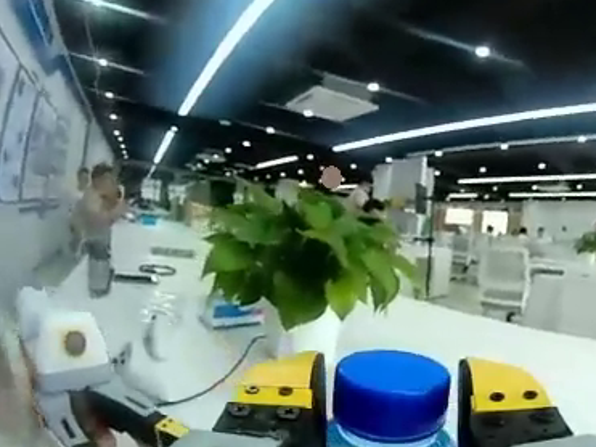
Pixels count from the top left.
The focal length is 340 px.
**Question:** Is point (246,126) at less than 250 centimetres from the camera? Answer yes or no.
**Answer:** No

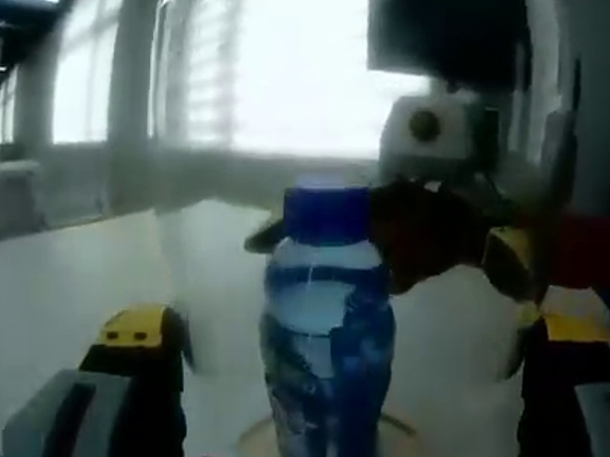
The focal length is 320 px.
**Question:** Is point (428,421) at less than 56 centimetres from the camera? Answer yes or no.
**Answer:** Yes

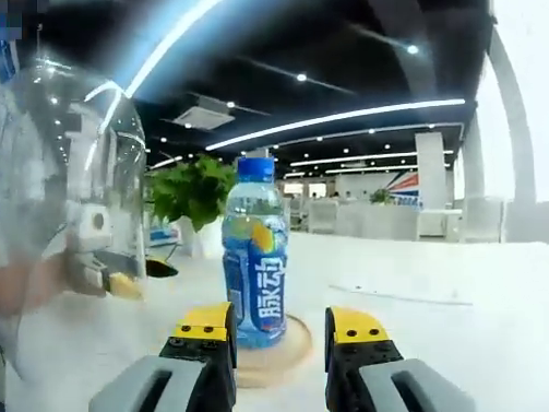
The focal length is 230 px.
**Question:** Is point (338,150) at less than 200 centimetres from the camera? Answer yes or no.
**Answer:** No

